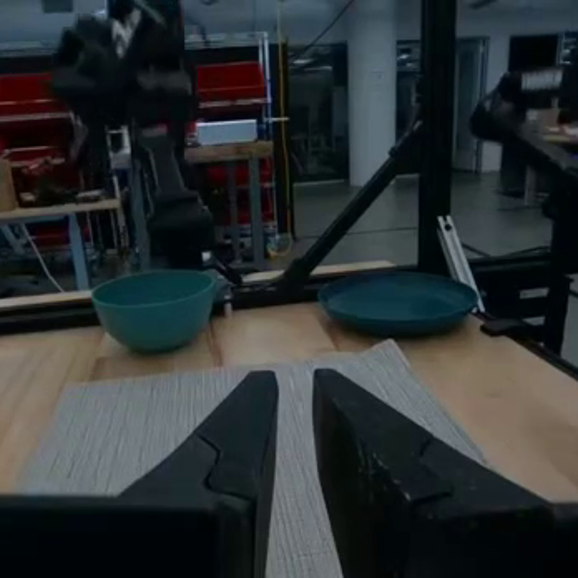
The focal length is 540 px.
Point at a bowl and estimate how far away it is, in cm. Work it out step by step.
Location: (168, 321)
Edges: (100, 321), (213, 302)
Size in the image = √((213 − 100)² + (321 − 302)²) = 115 px
True size ≈ 13.2 cm
Depth = focal length × true size ÷ size in the image = 540 × 13.2 ÷ 115 = 62.0 cm
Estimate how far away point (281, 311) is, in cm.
76.5
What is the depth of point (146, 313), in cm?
59.3
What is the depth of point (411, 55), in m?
5.031
